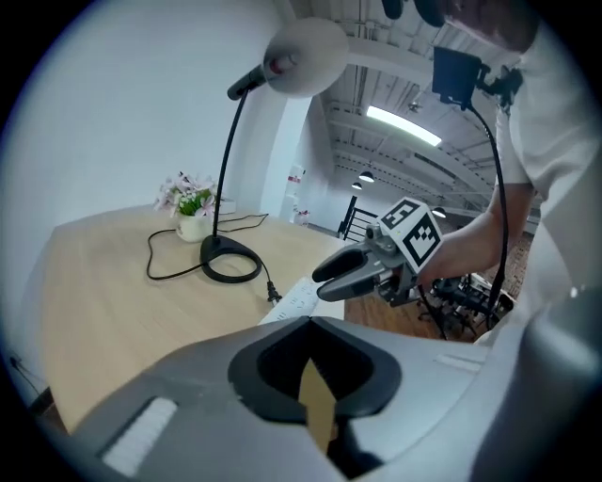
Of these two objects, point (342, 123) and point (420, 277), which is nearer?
point (420, 277)

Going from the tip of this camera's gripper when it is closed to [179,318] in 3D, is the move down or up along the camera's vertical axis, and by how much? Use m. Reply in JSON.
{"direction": "down", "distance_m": 0.059}

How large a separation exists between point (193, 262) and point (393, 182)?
15.060ft

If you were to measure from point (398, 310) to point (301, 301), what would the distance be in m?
1.74

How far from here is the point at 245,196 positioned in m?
1.10

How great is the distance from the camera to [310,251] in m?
0.52

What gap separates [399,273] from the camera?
6.71 inches

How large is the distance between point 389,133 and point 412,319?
294.7 cm

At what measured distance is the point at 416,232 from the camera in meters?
0.15

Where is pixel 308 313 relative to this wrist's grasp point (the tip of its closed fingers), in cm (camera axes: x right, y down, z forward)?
(0.1, 6.2, 10.9)

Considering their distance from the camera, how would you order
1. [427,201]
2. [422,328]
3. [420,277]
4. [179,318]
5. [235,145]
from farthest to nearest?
[427,201], [422,328], [235,145], [420,277], [179,318]

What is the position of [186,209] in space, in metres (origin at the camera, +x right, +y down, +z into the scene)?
(-0.288, -0.082, 0.291)

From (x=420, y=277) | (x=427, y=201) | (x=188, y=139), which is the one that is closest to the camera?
(x=420, y=277)

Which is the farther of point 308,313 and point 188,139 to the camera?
point 188,139

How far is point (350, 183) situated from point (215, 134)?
3.72 m

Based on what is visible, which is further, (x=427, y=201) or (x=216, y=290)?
(x=427, y=201)

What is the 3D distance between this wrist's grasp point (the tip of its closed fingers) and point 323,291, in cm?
8.1

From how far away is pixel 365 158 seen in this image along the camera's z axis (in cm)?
314.8

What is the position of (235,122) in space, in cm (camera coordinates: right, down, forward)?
(-15.3, -27.3, 25.0)

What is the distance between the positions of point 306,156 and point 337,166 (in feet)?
6.07

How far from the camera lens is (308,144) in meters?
2.13

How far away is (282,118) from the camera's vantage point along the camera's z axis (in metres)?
0.89

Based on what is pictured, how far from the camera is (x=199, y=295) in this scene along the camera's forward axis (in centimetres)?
21.0

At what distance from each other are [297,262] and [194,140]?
2.947 ft

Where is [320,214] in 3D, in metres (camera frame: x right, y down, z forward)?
(0.522, -0.845, 4.167)

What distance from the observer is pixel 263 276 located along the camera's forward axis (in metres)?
0.32

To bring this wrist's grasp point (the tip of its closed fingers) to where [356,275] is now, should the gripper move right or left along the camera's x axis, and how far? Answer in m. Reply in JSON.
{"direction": "right", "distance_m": 0.063}
